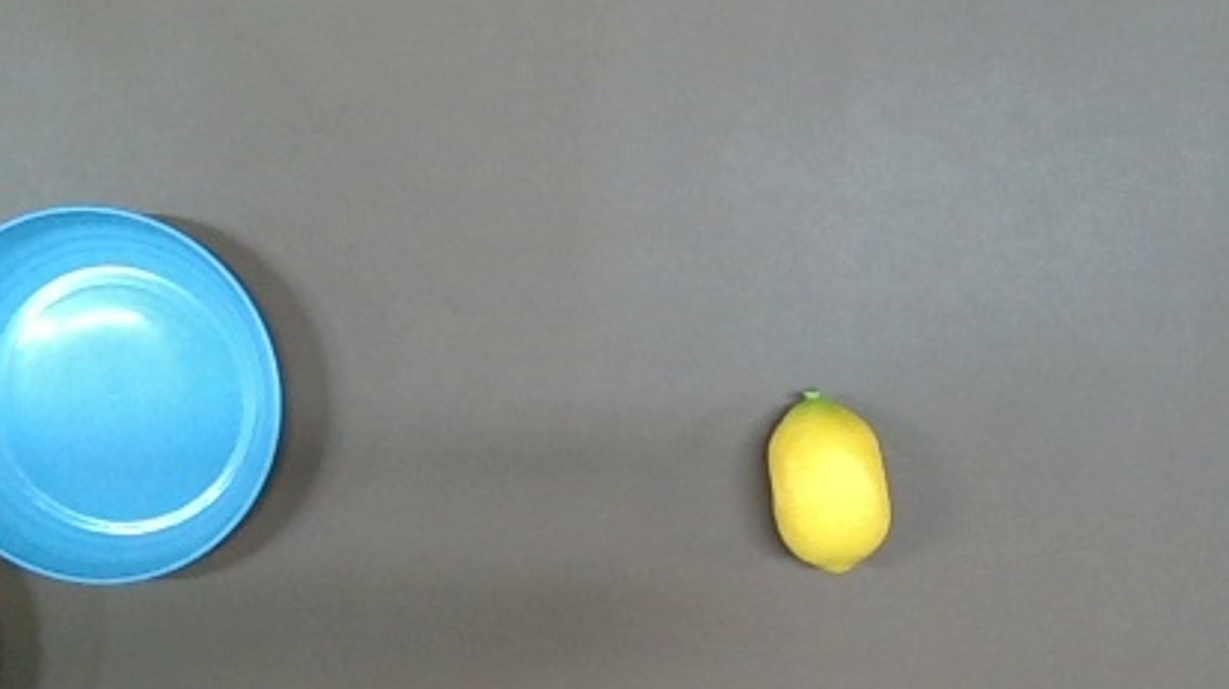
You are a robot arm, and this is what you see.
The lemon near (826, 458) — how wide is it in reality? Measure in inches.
2.1 inches
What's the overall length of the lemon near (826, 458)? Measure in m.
0.095 meters
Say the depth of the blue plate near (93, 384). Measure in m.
0.607 meters
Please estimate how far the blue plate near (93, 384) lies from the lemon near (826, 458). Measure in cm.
39.0 centimeters
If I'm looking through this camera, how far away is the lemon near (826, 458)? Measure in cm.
56.6 centimeters
